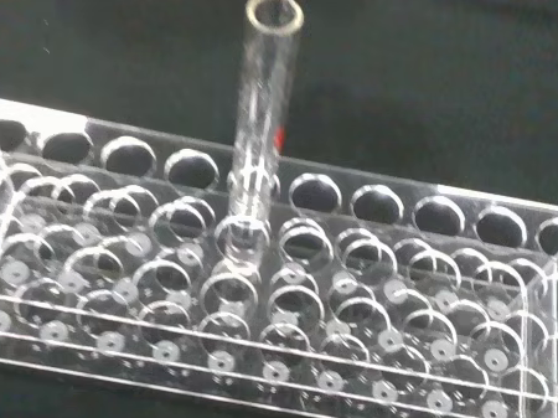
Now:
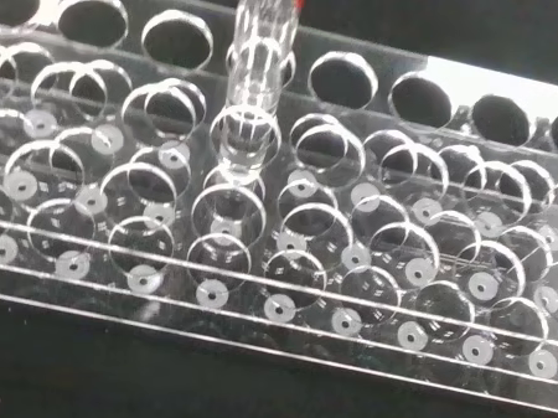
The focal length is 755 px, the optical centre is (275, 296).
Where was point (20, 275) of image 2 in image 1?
[70, 350]
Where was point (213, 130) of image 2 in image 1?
[220, 234]
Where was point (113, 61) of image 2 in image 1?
[143, 186]
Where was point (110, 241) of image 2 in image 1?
[140, 319]
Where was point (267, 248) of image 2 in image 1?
[263, 325]
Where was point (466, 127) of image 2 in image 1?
[411, 223]
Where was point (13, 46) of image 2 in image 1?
[66, 177]
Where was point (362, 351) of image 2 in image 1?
[347, 404]
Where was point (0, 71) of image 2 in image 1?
[59, 197]
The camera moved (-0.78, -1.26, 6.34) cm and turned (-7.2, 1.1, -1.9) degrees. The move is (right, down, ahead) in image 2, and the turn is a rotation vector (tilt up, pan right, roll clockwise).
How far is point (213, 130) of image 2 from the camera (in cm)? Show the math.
Same point in image 1: (220, 234)
Lens distortion: small
With the camera's turn undone = (220, 234) rotated by (7.2, -1.1, 1.9) degrees = (208, 135)
Disparity in x = 208 - 213 = -5 px, too small to triangulate
Depth: about 22.4 cm
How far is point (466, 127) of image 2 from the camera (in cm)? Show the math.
Same point in image 1: (411, 223)
Lens distortion: small
With the camera's turn undone = (411, 223) rotated by (7.2, -1.1, 1.9) degrees = (403, 130)
Disparity in x = 403 - 466 = -63 px
Pixels from centre = 403 - 275 = 128 px
Depth = (focal length * move right - pixels from centre * move ahead) / disparity = (755 * (-0.78) - 128 * 6.34) / (-63) = (-588.9 - 811.52) / (-63) = -1400.42 / (-63) = 22.2 cm
